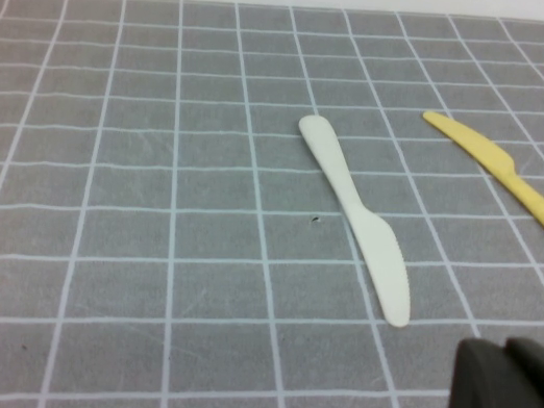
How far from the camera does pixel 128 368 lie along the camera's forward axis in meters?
0.28

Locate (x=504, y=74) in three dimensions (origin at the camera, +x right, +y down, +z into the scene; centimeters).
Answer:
(18.6, -10.4, 51.9)

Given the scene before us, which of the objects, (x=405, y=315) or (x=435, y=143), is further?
(x=435, y=143)

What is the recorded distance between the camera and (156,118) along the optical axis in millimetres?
420

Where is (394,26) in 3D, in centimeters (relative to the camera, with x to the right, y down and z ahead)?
(10.7, -15.6, 56.5)

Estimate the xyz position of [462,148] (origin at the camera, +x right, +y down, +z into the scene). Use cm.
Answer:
(12.7, -3.7, 43.1)

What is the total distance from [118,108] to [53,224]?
11.6cm

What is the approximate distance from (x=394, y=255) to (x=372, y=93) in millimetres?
171

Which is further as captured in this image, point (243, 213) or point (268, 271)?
point (243, 213)

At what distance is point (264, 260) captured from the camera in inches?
13.16

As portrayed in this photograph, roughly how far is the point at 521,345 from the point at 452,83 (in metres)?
0.42

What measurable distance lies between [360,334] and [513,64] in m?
0.33

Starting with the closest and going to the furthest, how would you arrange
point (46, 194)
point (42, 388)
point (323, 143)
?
point (42, 388), point (46, 194), point (323, 143)

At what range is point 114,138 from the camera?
1.305 feet

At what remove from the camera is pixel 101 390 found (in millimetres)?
266

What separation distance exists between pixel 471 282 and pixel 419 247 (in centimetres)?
3.3

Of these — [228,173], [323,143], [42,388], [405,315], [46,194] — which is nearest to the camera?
[42,388]

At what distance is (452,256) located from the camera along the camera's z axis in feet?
1.16

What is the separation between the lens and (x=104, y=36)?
19.40 inches

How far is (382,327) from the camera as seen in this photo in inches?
12.23

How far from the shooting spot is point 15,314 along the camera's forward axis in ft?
0.95

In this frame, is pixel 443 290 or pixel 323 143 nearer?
pixel 443 290

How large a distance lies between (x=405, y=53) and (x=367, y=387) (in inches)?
12.84
